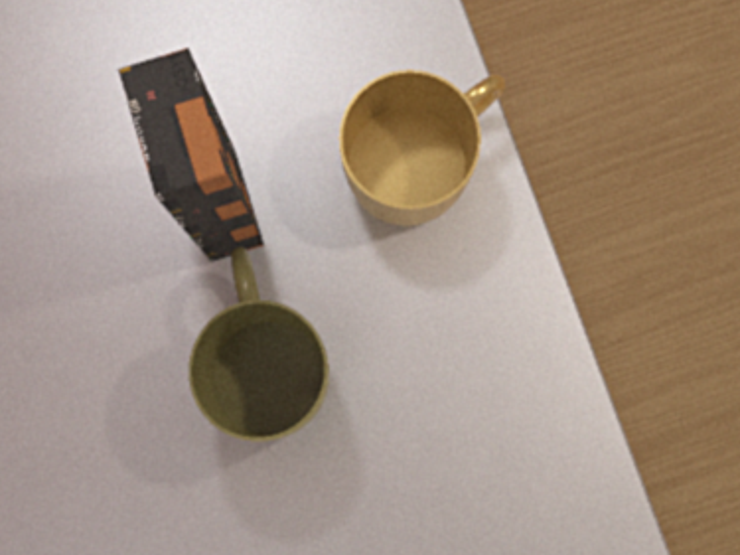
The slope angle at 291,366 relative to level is 0°.
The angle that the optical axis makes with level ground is 83°.
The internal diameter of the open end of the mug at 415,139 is 0.079 m.
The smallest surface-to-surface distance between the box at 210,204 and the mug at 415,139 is 0.060 m.
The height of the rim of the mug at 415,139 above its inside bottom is 0.082 m.
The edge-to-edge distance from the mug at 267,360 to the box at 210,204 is 0.005 m.
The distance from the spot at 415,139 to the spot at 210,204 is 0.226 m.
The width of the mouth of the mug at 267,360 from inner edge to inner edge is 0.074 m.
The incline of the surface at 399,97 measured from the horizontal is 87°.
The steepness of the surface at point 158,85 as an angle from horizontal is 0°.
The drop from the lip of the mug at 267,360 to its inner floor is 0.092 m.
